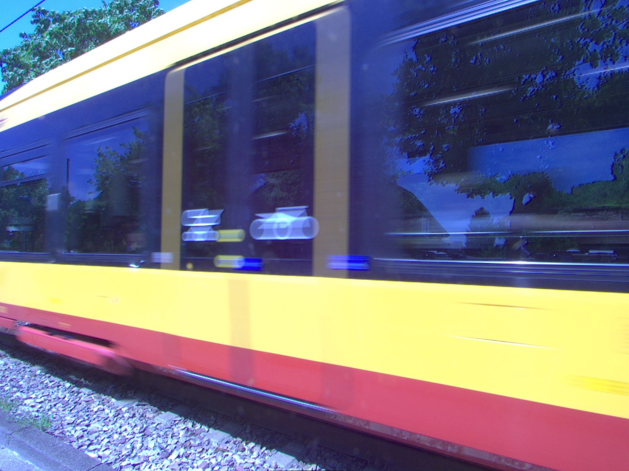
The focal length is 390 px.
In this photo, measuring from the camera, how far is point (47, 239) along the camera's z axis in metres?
4.36

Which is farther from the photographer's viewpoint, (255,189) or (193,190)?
(193,190)

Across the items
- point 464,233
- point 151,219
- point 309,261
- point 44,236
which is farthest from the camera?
point 44,236

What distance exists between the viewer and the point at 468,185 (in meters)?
2.01

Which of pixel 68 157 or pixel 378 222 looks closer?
pixel 378 222

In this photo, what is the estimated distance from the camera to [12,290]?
465 centimetres

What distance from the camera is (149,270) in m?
3.18

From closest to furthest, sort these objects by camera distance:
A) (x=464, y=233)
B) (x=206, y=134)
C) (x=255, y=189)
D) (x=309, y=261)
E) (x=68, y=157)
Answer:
(x=464, y=233), (x=309, y=261), (x=255, y=189), (x=206, y=134), (x=68, y=157)

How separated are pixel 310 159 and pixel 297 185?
18 cm

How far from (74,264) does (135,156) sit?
4.56 ft

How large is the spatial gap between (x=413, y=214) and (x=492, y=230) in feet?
1.75

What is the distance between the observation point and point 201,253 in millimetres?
2823

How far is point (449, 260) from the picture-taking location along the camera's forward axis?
1.96 m

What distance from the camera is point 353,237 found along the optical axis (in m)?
2.37

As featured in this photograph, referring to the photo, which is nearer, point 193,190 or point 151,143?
point 193,190

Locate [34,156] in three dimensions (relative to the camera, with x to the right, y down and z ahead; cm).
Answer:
(-321, -88, 439)

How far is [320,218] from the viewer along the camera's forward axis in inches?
92.6

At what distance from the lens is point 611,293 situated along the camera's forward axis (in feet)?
5.29

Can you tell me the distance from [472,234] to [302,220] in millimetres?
988

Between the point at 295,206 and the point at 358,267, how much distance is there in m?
0.56

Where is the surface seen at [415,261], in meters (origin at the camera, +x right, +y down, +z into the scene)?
(0.53, 0.13, 2.04)

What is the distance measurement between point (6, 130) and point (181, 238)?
12.2ft

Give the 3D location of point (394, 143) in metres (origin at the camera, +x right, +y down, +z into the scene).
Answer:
(0.95, -1.06, 4.64)
